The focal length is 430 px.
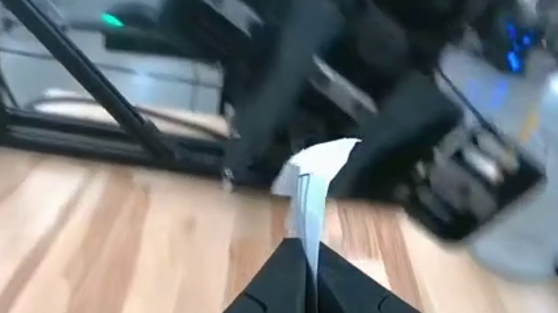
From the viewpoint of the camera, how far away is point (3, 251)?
1.282 feet

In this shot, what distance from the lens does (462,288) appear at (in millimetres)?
473

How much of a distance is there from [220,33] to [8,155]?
0.455m

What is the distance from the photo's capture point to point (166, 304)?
379 millimetres

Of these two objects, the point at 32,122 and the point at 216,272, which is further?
the point at 32,122

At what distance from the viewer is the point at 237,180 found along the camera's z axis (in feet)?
1.788

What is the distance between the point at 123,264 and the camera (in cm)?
40.8

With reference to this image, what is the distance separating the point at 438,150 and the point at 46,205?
0.427m

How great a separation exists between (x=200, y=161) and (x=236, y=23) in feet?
1.234

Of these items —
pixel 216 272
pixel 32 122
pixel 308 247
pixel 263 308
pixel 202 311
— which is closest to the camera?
pixel 263 308

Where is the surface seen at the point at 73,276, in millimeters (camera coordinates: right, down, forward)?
(-193, 112, 384)

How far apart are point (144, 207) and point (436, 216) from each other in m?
0.371

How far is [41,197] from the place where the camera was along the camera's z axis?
465 mm

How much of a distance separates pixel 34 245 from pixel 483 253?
49.9cm

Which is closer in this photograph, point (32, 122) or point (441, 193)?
point (441, 193)

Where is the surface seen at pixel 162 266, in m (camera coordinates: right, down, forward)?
(-0.117, 0.110, 0.417)

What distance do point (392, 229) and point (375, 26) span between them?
1.296 feet

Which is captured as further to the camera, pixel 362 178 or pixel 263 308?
pixel 362 178

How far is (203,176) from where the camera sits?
555mm

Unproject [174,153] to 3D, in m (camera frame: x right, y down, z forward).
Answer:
(-0.134, -0.004, 0.542)

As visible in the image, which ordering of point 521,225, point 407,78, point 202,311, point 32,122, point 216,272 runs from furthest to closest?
point 32,122 > point 521,225 > point 216,272 > point 202,311 > point 407,78

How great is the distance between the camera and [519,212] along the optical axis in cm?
47.5

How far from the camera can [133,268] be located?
406mm
